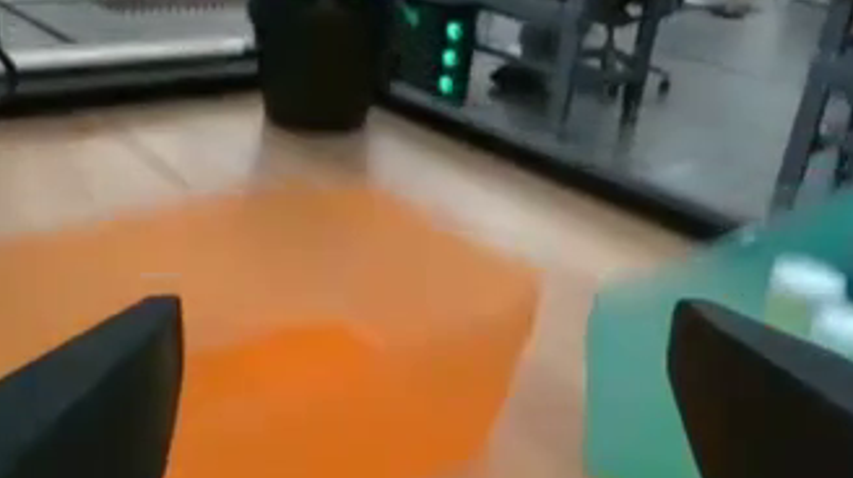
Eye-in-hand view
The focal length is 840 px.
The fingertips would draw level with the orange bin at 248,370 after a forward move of 20.1 cm.
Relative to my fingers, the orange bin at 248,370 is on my left.
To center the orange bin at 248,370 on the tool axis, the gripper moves 5.3 cm left and 13.0 cm down.
